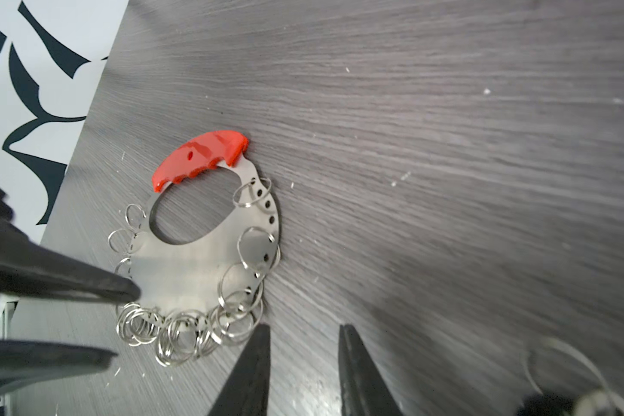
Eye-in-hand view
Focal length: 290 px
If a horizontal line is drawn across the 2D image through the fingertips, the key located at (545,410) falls below it.
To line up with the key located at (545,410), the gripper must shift right.
